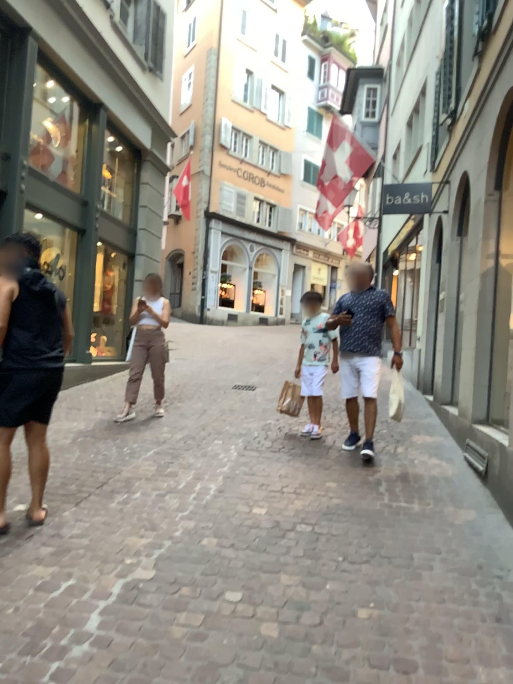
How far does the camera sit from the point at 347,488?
12.8 ft

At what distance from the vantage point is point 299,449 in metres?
4.83

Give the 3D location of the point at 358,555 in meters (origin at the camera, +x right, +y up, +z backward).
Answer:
(0.53, -1.14, -2.91)

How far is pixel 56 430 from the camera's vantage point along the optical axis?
16.3 feet

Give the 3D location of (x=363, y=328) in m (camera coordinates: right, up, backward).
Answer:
(0.93, 0.05, -4.90)

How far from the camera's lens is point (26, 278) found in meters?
3.13

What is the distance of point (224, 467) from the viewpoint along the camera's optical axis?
423cm

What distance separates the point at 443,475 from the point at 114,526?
245 cm

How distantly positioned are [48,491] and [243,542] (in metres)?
1.41

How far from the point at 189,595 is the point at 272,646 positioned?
0.48 m

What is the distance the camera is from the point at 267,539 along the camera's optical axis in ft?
10.1

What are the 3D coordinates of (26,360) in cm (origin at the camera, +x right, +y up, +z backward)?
(-124, -14, -308)

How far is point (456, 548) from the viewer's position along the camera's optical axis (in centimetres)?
305

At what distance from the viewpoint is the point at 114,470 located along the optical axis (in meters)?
4.06

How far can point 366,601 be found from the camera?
8.09ft

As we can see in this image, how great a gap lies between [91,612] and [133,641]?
28 cm

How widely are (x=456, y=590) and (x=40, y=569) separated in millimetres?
1933
